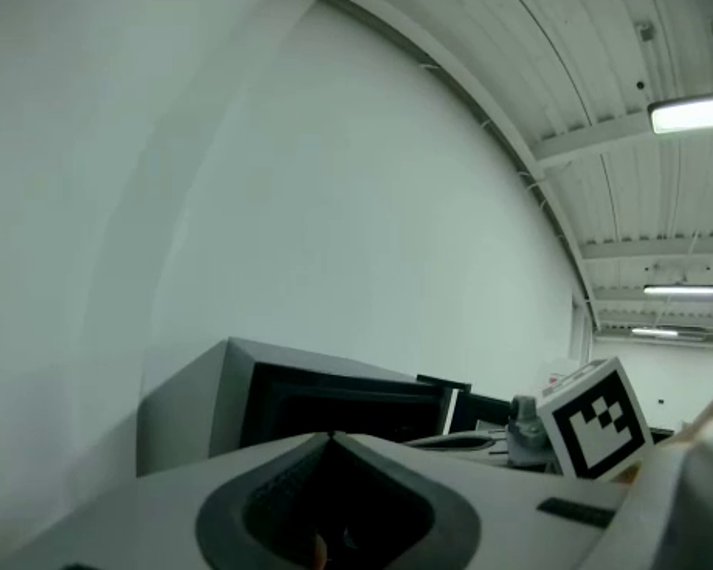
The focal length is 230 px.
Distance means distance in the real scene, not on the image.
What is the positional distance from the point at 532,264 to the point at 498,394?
109.7cm

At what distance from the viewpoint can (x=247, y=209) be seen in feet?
1.861

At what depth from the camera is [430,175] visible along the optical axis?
101.8 cm

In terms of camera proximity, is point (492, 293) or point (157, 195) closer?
point (157, 195)

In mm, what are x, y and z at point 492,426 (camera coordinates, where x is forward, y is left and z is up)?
(339, -243, -235)

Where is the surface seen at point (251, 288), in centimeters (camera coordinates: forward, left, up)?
(55.6, 26.3, -0.5)

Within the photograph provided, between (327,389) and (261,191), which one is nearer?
(327,389)

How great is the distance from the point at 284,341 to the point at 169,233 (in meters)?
0.383

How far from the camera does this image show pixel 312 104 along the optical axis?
0.716 m

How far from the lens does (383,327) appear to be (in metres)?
0.783

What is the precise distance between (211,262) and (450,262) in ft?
3.034

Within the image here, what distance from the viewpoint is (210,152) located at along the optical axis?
1.692ft

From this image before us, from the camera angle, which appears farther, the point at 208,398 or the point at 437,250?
the point at 437,250

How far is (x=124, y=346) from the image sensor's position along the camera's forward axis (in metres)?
0.325

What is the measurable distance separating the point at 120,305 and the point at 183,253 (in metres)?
0.189

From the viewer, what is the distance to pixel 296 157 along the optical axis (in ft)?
2.175

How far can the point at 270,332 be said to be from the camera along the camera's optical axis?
1.875 ft

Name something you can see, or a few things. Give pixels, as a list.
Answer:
- strip light (695, 115)
